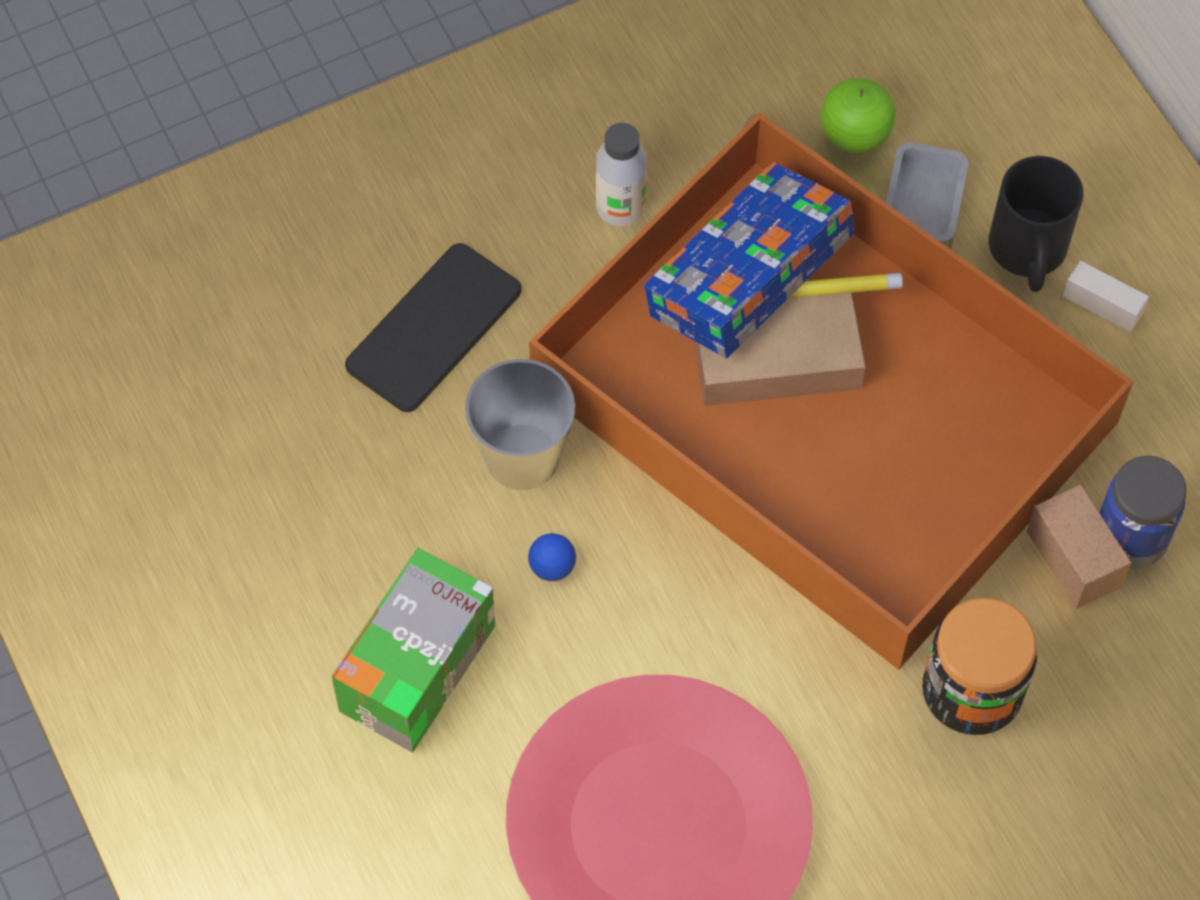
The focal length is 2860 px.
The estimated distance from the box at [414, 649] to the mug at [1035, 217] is 0.69 metres.
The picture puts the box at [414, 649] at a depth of 2.24 metres.
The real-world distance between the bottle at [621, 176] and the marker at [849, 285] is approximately 0.22 metres.
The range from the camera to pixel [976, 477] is 2.40 metres.
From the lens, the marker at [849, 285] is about 2.41 metres away.
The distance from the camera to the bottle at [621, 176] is 2.44 metres.
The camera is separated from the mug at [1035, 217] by 2.51 metres.
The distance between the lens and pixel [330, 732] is 2.29 metres.
